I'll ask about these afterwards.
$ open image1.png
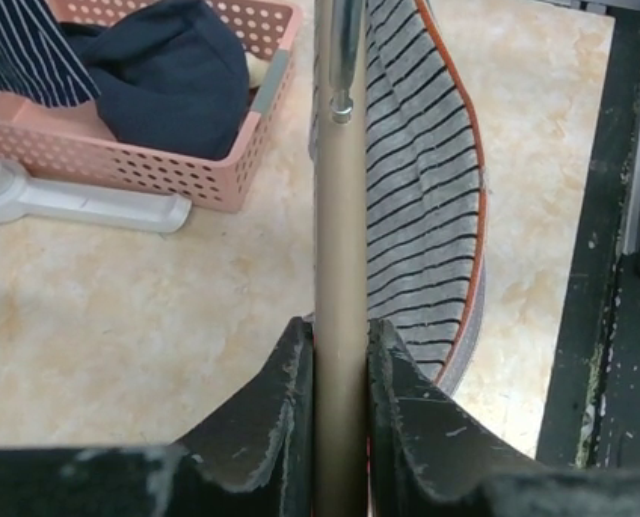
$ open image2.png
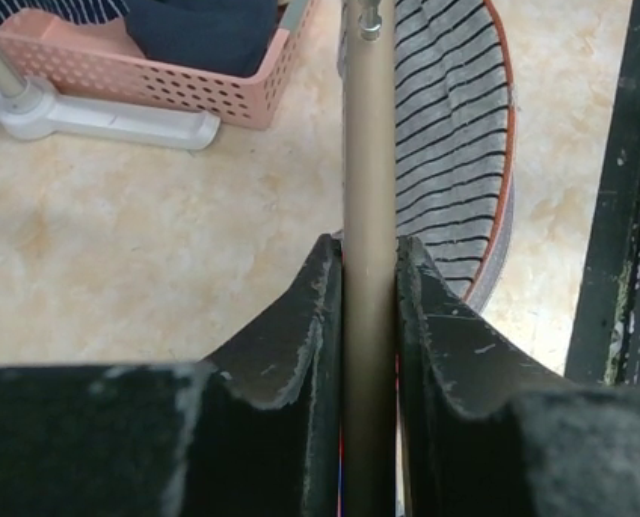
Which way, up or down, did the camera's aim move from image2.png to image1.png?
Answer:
up
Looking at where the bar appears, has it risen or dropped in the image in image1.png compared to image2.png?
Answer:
dropped
